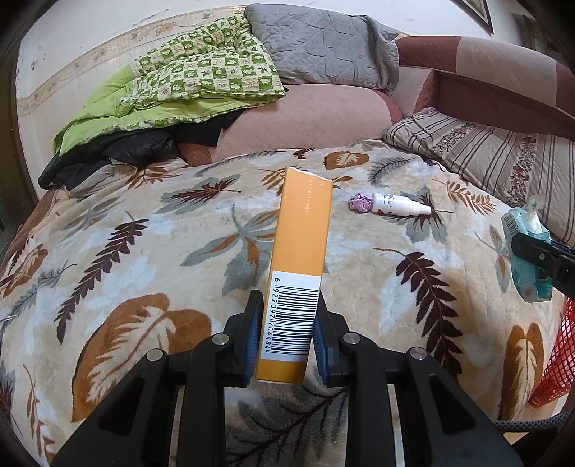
Of pixel (x=221, y=88) and pixel (x=348, y=89), the more distant from the viewpoint is pixel (x=348, y=89).
The straight-line distance between pixel (x=348, y=89) and pixel (x=227, y=93) is 17.4 inches.
Of the two, pixel (x=201, y=59) and pixel (x=421, y=109), the farther is pixel (x=421, y=109).
Pixel (x=221, y=88) lies at a distance from pixel (x=201, y=59) of about 5.9 inches.
The camera is separated from pixel (x=417, y=271) by 8.2 inches.
From the lens, pixel (x=227, y=93) is about 18.6 inches away.
Pixel (x=362, y=142) lies at roughly 24.8 inches from the camera.
